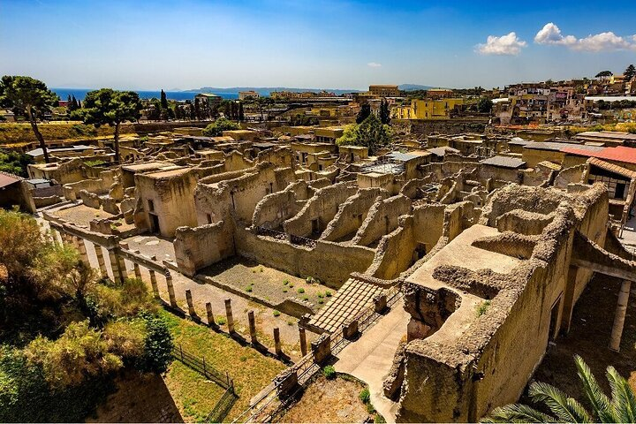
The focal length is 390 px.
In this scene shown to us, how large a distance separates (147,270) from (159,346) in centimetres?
1183

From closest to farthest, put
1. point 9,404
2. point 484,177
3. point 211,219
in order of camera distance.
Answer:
point 9,404 < point 211,219 < point 484,177

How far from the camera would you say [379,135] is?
65000mm

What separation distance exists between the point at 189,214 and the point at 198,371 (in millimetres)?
17098

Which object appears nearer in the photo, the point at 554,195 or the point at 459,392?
the point at 459,392

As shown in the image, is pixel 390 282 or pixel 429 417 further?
pixel 390 282

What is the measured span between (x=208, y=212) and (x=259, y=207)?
13.8 ft

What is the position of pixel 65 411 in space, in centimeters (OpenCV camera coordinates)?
(-906, 715, 1395)

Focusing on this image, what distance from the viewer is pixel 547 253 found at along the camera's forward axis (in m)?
12.0

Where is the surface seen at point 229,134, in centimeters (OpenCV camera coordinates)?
(-1637, -1426, 7162)

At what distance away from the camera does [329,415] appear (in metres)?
11.5

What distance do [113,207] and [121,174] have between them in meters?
4.76

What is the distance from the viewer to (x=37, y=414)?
13492 mm

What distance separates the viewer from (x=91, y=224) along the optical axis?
1174 inches

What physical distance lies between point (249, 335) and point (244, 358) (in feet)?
5.17

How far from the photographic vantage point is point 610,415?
27.6 ft

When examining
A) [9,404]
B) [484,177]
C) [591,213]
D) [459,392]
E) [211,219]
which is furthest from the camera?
[484,177]

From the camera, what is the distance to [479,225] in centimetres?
1773

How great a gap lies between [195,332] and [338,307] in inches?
282

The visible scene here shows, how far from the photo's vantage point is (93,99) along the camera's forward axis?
54562 mm

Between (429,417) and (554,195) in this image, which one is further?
(554,195)

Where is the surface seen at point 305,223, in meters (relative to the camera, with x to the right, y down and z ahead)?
(-0.86, 0.74, 25.92)

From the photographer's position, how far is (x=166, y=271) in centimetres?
2161
